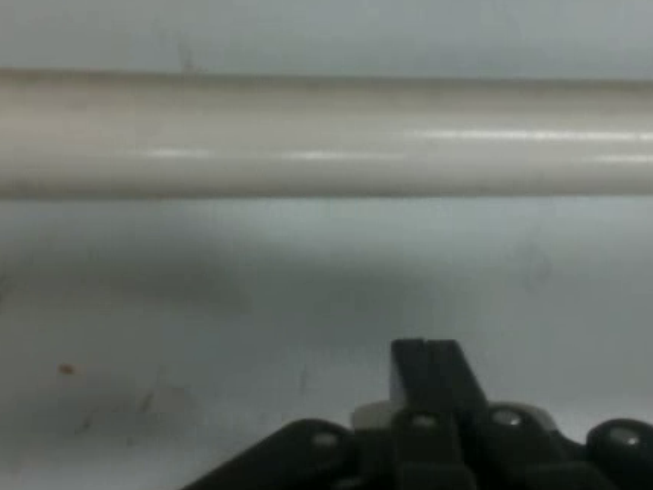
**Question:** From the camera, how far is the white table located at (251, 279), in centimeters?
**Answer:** 27.1 cm

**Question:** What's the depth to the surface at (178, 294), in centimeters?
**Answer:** 26.4 cm

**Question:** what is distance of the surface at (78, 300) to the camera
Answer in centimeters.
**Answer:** 25.7 cm

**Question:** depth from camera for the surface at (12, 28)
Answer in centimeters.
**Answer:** 26.9 cm

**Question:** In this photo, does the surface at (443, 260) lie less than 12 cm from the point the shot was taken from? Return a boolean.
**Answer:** False

